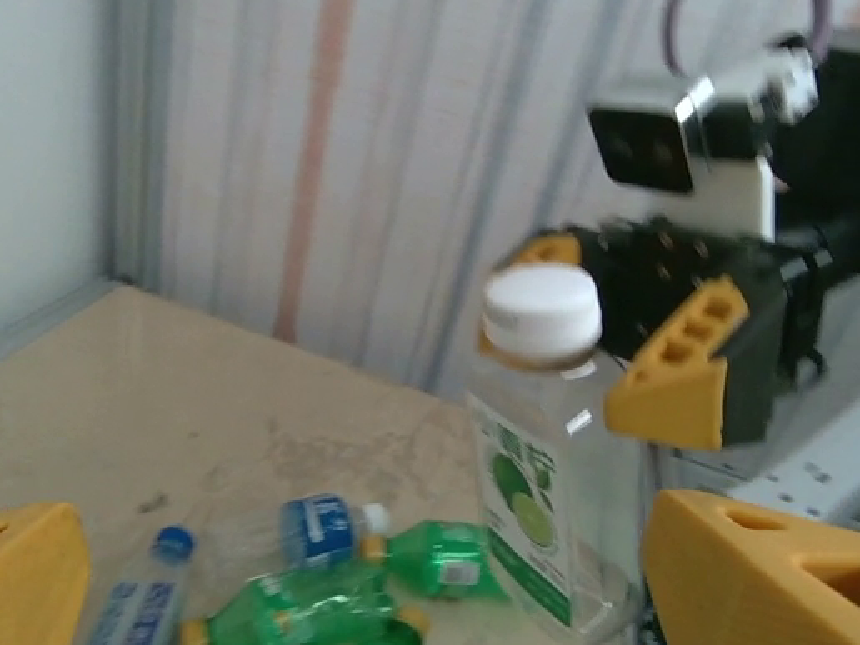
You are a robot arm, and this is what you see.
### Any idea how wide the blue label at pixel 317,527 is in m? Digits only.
0.058

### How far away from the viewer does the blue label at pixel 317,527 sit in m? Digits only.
0.536

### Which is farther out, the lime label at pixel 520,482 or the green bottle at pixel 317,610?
green bottle

